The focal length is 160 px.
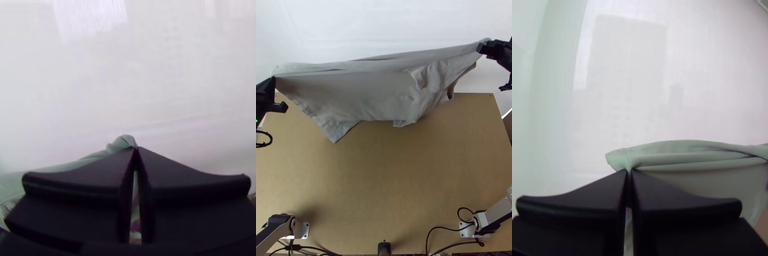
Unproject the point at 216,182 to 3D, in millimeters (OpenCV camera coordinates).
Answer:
(24, 16, 39)

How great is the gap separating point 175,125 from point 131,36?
23.1 centimetres

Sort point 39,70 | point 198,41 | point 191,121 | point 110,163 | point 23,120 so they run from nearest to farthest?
point 110,163
point 198,41
point 39,70
point 191,121
point 23,120

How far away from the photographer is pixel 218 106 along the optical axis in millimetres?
349

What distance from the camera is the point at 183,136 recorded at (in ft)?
1.335

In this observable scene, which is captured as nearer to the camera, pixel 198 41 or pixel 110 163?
pixel 110 163

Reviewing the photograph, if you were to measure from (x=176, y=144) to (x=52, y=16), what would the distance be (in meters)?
0.430

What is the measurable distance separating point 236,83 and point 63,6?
1.367 feet

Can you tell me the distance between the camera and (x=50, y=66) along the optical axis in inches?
12.51

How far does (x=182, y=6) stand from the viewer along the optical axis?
0.227m

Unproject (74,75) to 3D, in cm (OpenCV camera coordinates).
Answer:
(-11.8, -11.1, 32.8)

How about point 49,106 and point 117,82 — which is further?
point 49,106

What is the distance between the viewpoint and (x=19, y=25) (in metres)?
0.255

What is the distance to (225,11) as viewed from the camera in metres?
0.218

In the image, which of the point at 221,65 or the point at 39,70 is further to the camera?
the point at 39,70

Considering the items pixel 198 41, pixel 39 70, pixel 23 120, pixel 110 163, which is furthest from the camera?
pixel 23 120

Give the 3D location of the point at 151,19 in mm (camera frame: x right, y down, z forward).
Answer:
(42, -199, 249)

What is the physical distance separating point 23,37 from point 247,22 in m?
0.505

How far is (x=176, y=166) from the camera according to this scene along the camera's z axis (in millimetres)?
64

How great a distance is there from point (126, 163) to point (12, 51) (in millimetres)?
412

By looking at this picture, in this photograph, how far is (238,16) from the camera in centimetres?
21.8

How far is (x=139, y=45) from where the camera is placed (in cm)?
28.2

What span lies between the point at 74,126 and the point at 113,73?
0.589ft
